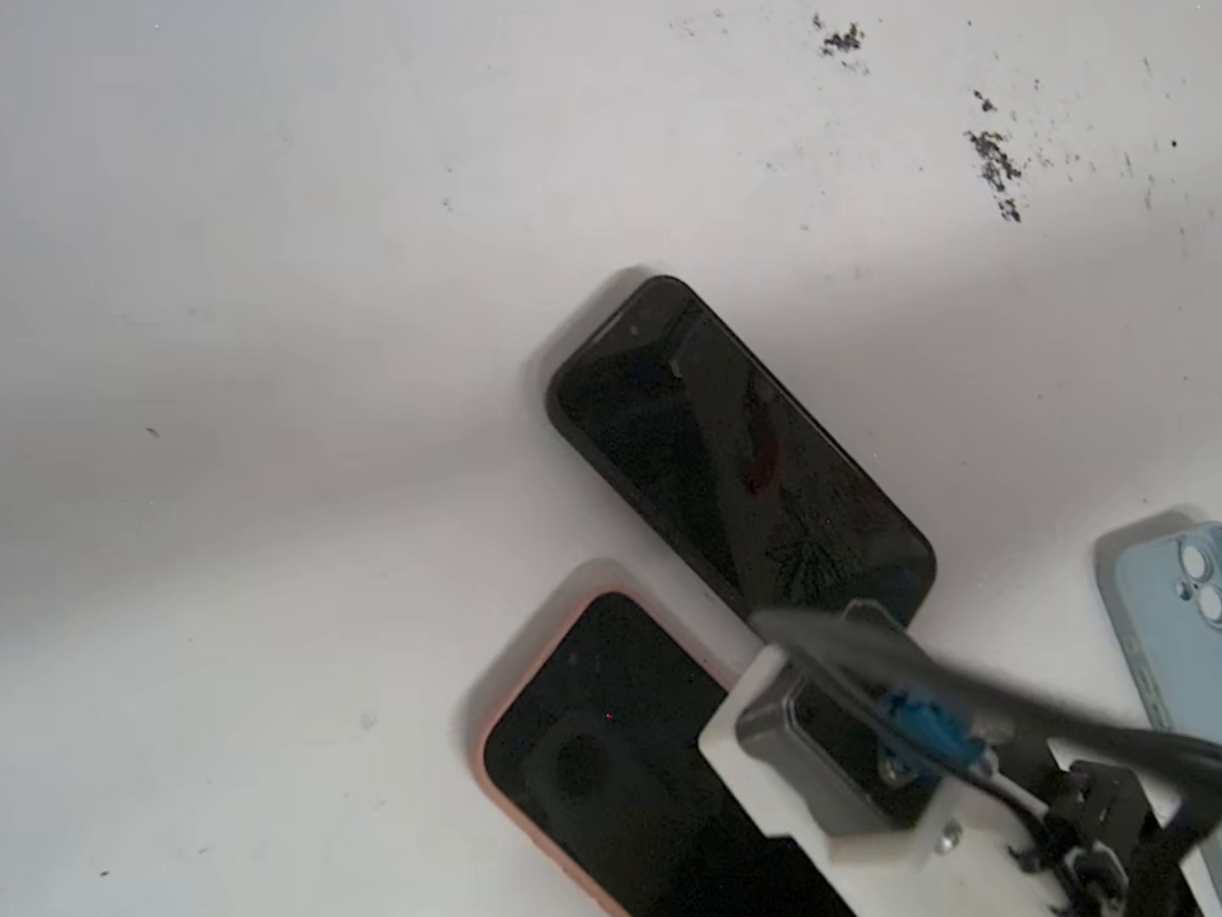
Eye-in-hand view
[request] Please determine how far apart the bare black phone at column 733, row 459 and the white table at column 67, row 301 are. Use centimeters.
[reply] 21.6
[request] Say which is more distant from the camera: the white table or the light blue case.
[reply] light blue case
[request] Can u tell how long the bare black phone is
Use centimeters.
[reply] 12.8
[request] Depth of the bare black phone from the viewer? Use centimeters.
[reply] 30.3
